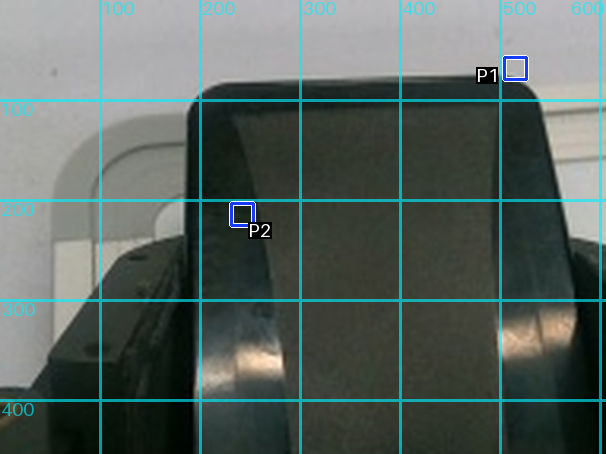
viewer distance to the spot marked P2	8.5 cm
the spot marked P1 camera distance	15.8 cm
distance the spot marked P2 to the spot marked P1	9.8 cm
